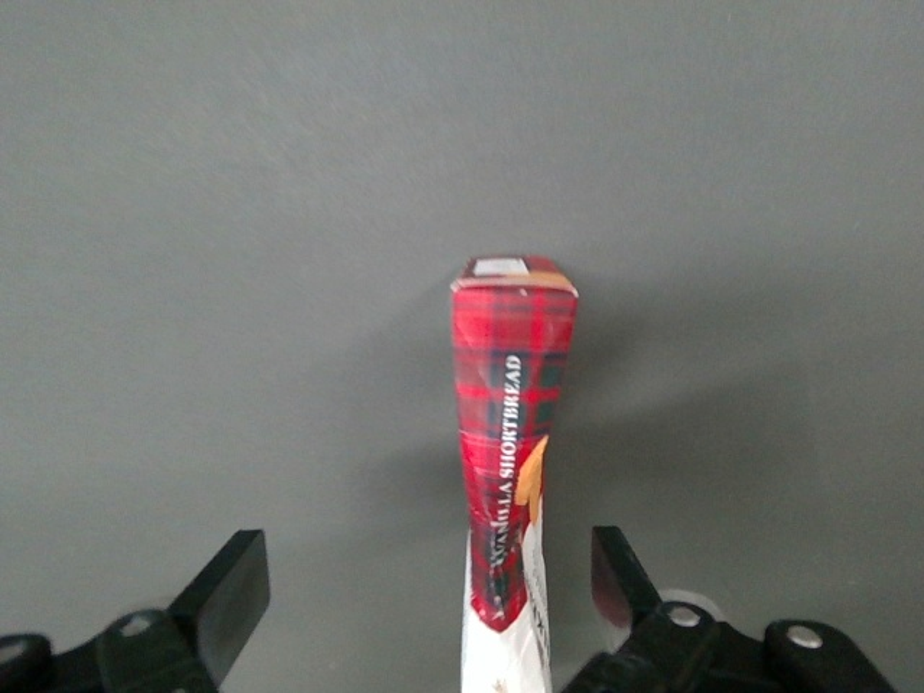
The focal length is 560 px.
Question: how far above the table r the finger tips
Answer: Around 13.5 cm.

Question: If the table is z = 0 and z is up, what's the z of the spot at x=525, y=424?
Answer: Around 11.2 cm.

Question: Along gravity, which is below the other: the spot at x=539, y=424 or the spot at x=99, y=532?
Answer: The spot at x=99, y=532.

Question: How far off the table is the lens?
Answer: Around 28.2 cm.

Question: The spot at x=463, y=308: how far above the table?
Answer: Around 10.6 cm.

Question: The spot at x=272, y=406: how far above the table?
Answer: Around 0.0 cm.

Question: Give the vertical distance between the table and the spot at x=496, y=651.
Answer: Around 11.2 cm.

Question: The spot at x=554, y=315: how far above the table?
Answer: Around 10.8 cm.

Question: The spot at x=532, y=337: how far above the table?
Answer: Around 11.1 cm.

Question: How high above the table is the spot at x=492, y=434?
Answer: Around 11.4 cm.

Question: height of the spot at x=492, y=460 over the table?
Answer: Around 11.4 cm.

